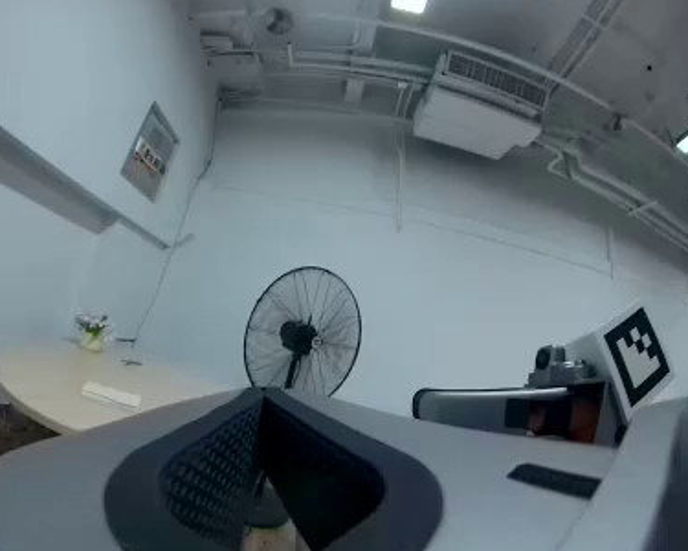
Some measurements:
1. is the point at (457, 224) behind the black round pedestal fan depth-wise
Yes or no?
Yes
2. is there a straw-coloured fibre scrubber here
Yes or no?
No
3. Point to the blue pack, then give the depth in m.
Not in this picture
